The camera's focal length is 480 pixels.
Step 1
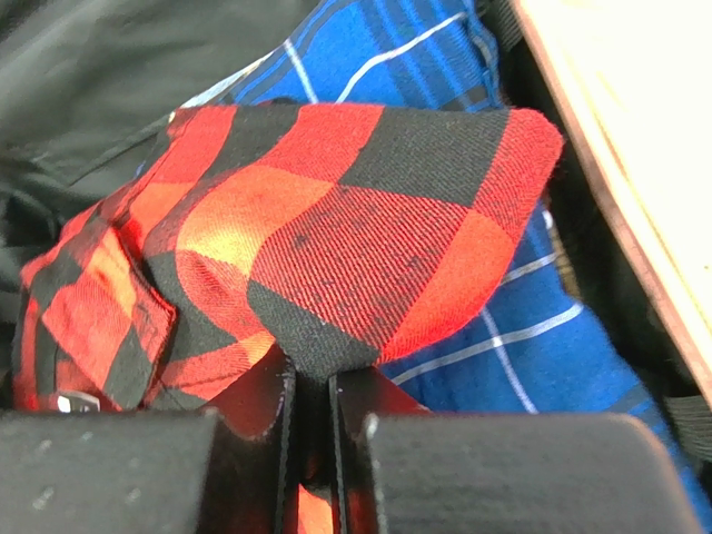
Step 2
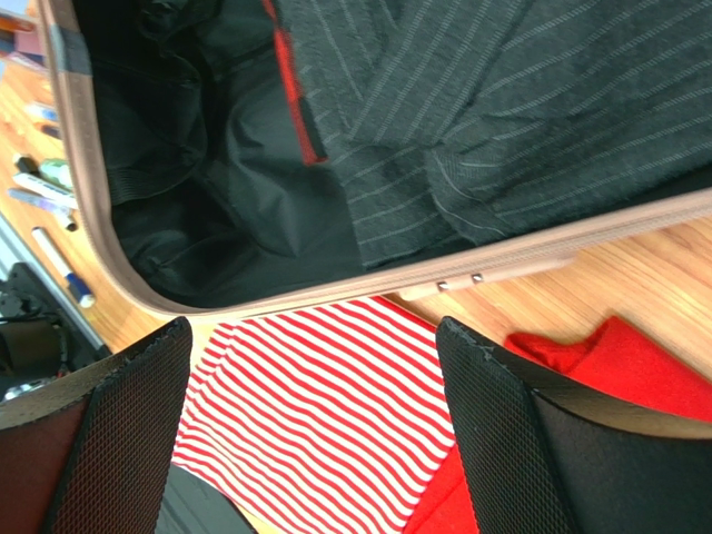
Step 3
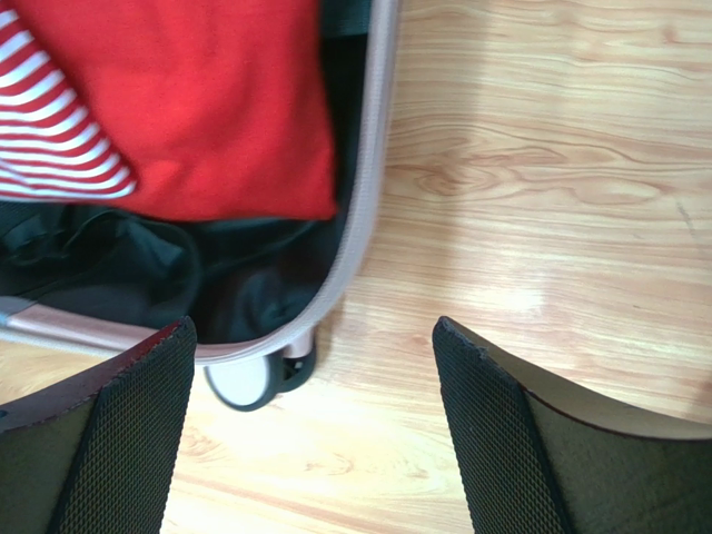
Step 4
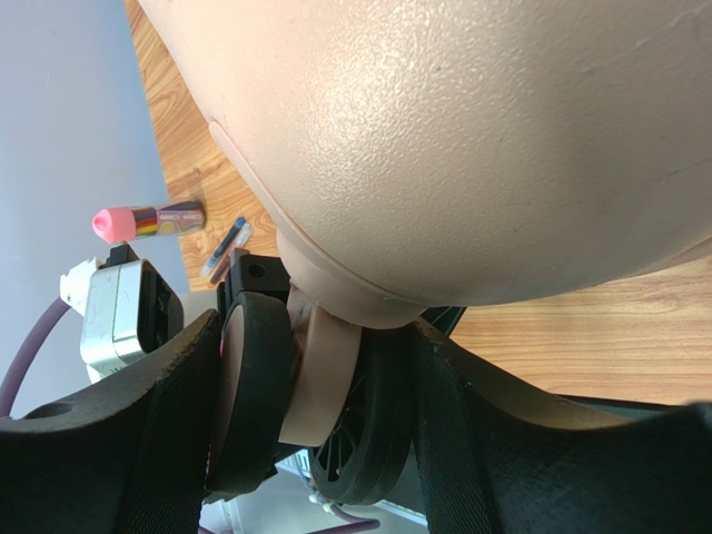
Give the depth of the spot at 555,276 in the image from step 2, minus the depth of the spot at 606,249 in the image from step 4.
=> 22.2 cm.
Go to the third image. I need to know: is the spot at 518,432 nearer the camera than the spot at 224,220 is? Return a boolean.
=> True
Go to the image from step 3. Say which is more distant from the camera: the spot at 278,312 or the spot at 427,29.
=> The spot at 427,29.
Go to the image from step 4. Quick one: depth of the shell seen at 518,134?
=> 6.3 cm.
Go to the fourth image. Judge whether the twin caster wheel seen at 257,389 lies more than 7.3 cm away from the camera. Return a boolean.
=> True
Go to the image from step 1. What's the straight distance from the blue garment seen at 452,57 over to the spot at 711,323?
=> 12.9 cm.
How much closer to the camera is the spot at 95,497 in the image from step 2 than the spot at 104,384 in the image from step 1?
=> 9.5 cm.
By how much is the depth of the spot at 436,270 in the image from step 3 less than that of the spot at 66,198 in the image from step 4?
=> 31.5 cm.
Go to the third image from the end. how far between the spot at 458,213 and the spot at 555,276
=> 10.8 cm.
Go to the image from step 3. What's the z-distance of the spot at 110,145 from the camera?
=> 24.3 cm.
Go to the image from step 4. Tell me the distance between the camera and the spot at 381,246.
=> 7.9 cm.
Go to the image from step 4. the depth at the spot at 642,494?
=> 4.5 cm.
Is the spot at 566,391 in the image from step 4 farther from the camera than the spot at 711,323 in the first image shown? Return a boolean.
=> True
